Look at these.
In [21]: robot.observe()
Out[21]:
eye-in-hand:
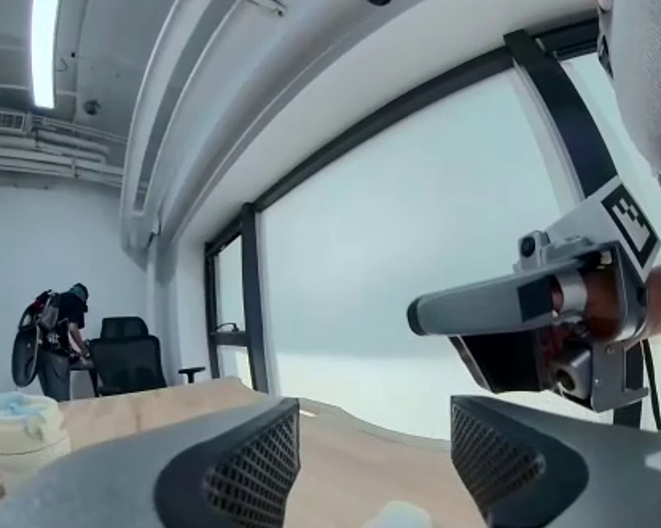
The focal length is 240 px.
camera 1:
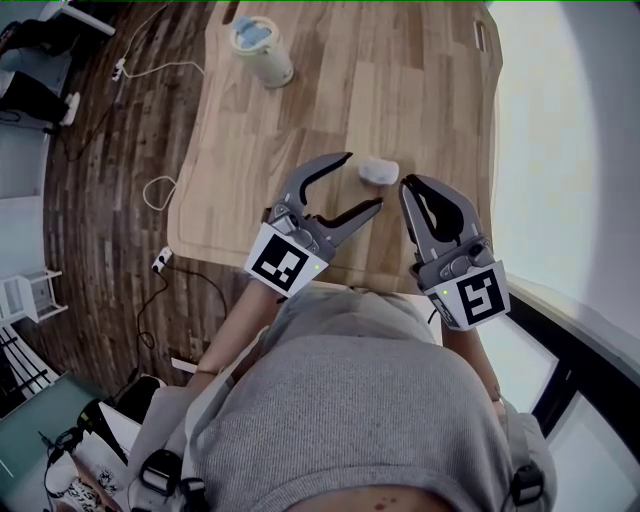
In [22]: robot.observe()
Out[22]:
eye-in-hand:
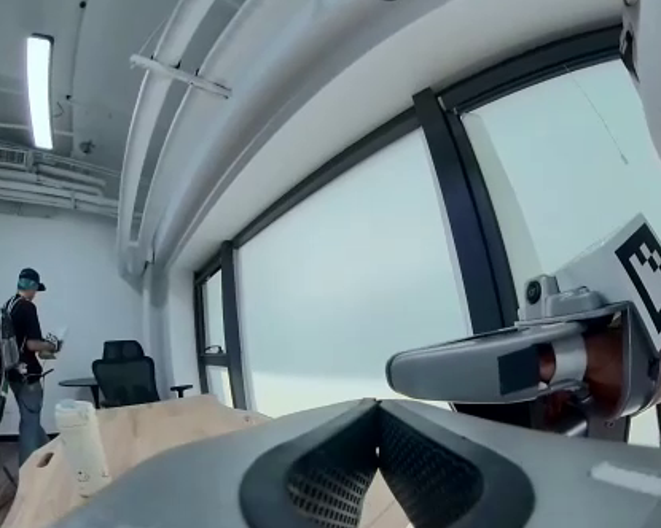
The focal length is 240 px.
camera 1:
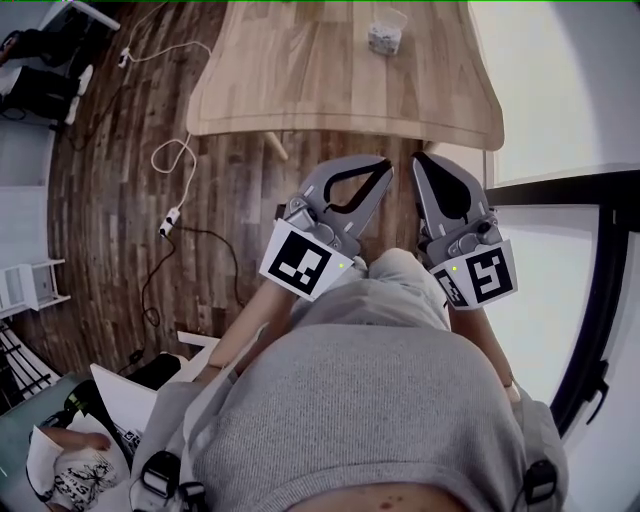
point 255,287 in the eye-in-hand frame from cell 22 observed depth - 1619mm
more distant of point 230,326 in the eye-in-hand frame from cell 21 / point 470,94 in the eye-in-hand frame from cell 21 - point 230,326 in the eye-in-hand frame from cell 21
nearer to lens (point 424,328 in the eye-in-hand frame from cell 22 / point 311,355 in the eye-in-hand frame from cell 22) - point 424,328 in the eye-in-hand frame from cell 22
